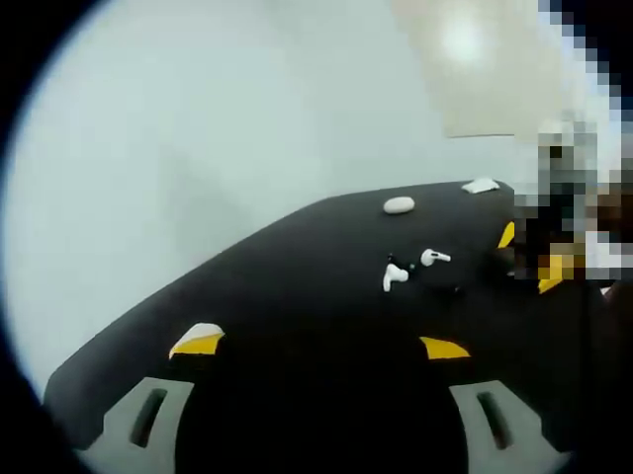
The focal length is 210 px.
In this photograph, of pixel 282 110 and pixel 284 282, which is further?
pixel 282 110

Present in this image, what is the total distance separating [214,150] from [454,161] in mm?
706

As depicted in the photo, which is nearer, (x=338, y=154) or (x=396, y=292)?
(x=396, y=292)

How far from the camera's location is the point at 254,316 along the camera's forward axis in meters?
0.200

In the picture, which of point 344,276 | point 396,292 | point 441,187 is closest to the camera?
point 396,292

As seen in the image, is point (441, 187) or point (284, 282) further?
point (441, 187)

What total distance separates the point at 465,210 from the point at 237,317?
1.258 feet

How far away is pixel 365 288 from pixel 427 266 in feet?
0.232

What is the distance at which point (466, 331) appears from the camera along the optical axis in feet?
0.357

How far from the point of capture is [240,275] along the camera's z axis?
0.316m

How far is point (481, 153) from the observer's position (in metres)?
0.476

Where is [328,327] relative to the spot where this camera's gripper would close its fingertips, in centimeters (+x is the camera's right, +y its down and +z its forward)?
(0.6, 0.6, 1.0)

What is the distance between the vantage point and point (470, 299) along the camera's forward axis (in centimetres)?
13.4

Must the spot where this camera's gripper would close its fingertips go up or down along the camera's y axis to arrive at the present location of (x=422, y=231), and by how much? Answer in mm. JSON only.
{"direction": "up", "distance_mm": 68}

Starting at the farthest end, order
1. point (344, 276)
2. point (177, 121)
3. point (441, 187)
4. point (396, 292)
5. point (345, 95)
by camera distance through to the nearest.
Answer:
point (345, 95) > point (441, 187) > point (177, 121) > point (344, 276) > point (396, 292)

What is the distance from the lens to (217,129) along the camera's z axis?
1.456 feet

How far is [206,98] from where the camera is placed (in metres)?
0.395

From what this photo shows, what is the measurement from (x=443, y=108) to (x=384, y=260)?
1.925 ft

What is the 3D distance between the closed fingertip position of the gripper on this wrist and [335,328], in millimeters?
12

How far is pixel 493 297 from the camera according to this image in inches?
4.85

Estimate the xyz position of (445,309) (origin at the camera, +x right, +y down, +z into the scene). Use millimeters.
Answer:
(94, 51, 136)

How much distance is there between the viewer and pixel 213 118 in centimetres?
42.6

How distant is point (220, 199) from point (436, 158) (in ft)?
2.150

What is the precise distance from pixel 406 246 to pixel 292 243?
8.57 inches

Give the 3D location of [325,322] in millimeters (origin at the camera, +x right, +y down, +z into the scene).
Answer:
(2, 65, 166)

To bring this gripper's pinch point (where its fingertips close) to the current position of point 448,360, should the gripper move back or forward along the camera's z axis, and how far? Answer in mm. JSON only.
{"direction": "back", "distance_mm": 65}

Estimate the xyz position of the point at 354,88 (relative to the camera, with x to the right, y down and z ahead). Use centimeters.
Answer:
(10.7, -54.2, 57.8)
